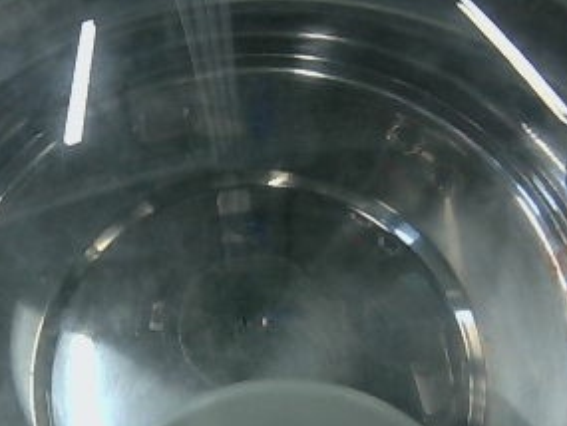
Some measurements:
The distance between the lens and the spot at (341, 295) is 28 centimeters.
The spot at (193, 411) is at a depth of 15 centimeters.
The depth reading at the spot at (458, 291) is 28 centimeters.
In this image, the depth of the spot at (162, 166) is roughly 26 centimeters.
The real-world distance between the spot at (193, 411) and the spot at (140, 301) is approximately 13 centimeters.
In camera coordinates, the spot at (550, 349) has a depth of 26 centimeters.
